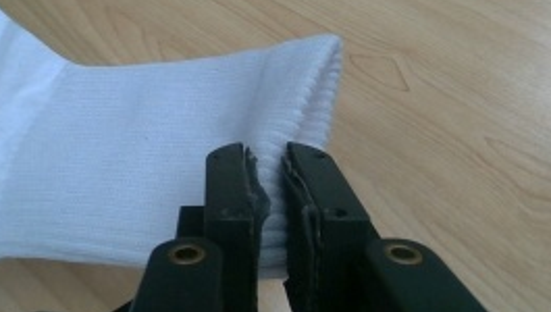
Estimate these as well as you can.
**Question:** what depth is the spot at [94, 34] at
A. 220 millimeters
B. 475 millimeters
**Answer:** A. 220 millimeters

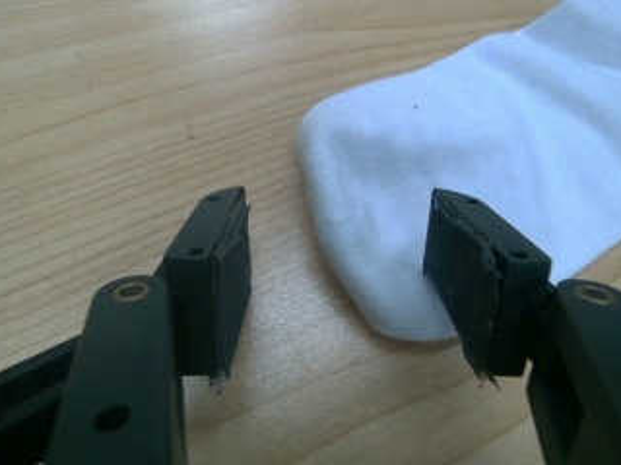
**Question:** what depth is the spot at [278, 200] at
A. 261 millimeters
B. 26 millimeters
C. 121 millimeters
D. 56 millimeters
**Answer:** C. 121 millimeters

